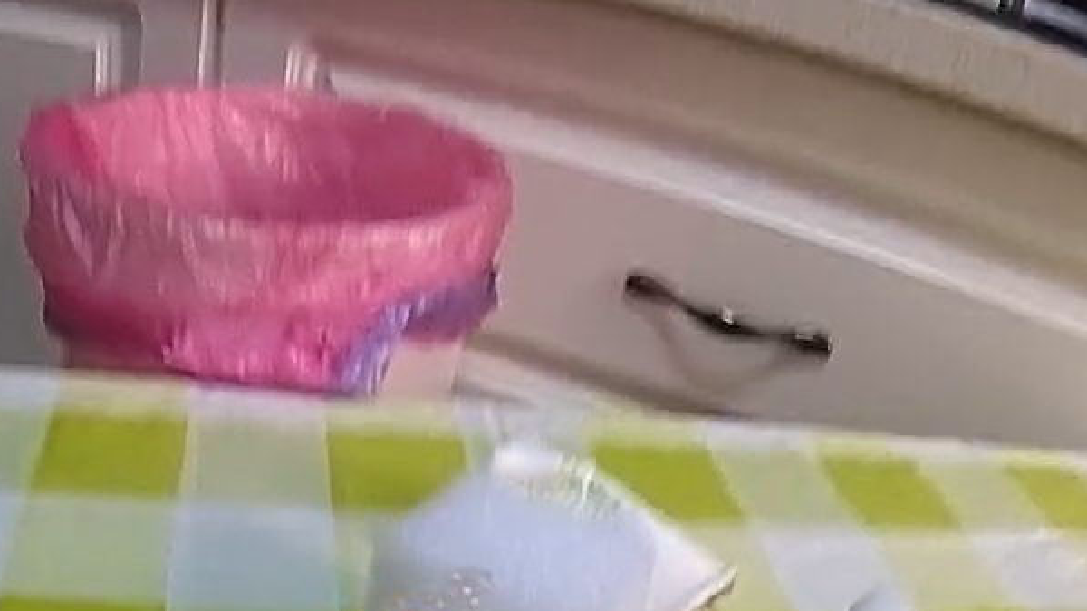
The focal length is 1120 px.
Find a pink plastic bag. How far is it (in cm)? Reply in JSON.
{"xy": [205, 232], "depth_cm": 45.2}
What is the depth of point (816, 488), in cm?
47.8
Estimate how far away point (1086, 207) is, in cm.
52.5
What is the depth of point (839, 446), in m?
0.513
